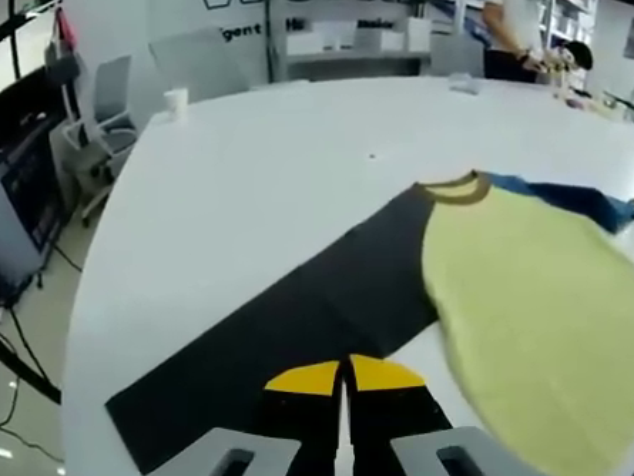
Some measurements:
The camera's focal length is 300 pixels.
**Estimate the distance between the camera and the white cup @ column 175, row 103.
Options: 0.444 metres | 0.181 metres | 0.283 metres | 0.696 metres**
0.696 metres

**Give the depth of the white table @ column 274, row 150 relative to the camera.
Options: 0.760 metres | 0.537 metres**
0.537 metres

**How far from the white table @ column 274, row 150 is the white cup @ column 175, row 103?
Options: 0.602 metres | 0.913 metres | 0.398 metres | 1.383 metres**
0.398 metres

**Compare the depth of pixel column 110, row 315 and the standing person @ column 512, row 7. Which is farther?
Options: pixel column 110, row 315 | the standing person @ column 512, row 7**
the standing person @ column 512, row 7

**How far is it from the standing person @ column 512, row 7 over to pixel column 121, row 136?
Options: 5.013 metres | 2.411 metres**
2.411 metres

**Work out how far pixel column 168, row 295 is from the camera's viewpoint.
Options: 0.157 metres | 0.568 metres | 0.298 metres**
0.298 metres

